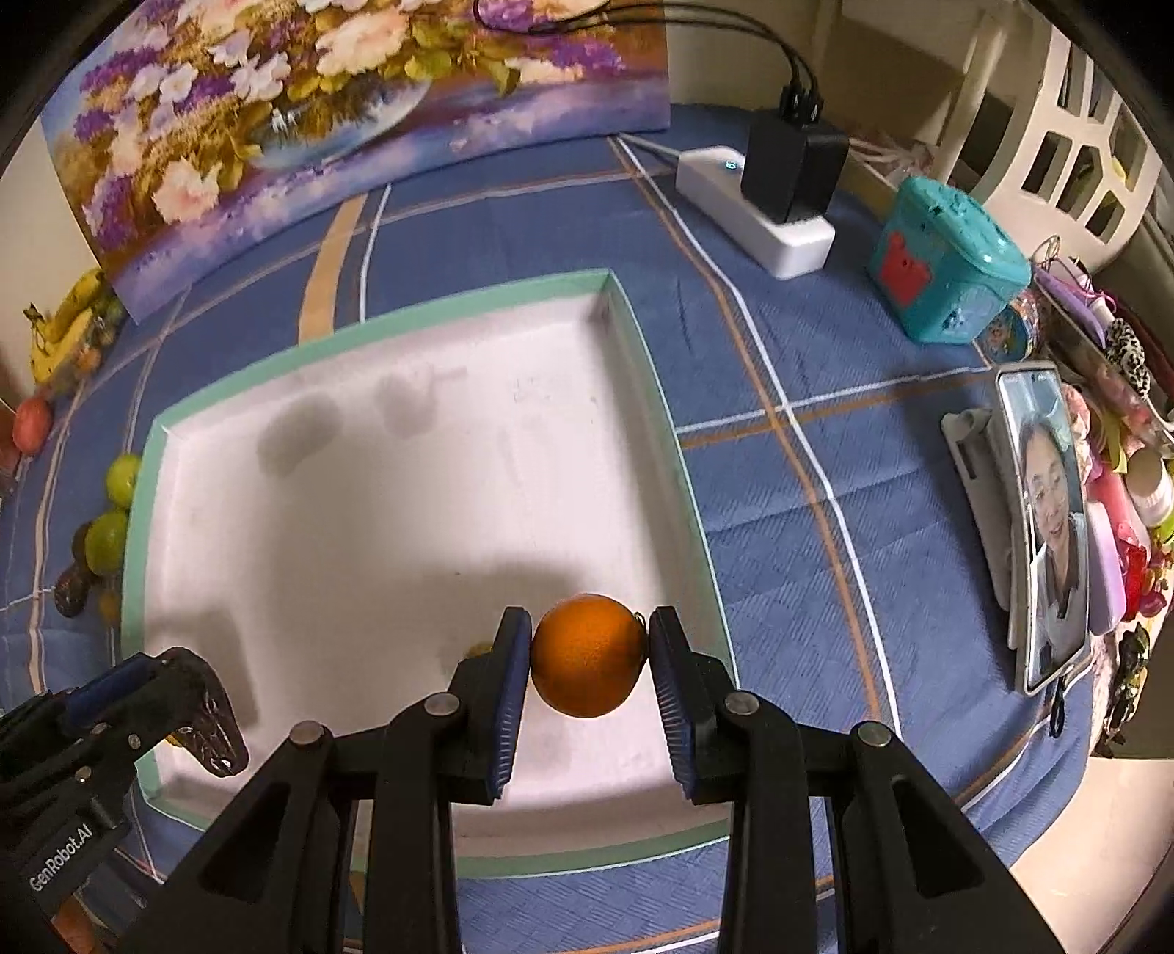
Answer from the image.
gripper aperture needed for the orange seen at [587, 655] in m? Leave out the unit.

0.030

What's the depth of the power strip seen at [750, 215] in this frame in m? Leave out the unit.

0.209

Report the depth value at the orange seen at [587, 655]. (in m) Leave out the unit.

0.110

